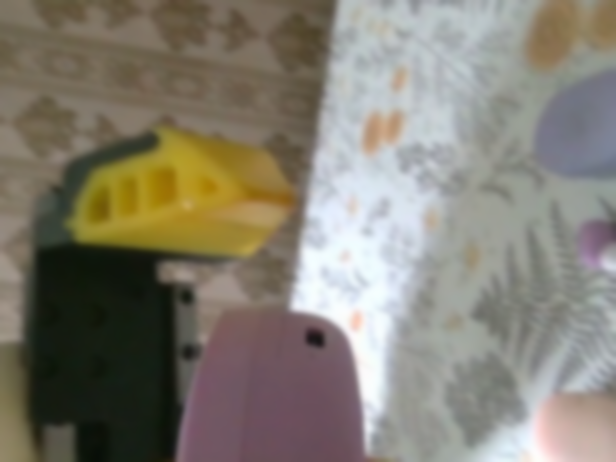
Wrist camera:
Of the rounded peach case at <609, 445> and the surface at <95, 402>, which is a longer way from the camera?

the rounded peach case at <609, 445>

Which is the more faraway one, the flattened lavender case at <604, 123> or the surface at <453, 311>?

the surface at <453, 311>

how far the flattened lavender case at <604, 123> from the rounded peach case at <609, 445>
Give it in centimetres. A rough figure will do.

roughly 13 cm

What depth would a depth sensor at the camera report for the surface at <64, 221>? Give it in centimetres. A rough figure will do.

roughly 17 cm

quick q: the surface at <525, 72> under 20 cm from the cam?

no

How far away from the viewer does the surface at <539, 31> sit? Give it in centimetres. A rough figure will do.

roughly 35 cm

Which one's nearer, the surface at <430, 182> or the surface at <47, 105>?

the surface at <430, 182>

